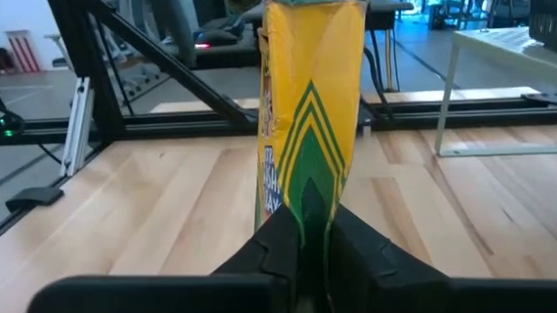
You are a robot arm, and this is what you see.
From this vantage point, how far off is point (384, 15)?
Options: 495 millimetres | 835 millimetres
835 millimetres
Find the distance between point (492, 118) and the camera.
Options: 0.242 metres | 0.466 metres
0.466 metres
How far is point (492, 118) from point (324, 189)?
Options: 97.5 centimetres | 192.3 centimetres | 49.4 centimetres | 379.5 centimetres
49.4 centimetres
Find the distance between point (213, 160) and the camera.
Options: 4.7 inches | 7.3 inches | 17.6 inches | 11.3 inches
17.6 inches
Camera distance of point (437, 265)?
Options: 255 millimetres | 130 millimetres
255 millimetres
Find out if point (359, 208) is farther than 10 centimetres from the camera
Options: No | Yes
Yes
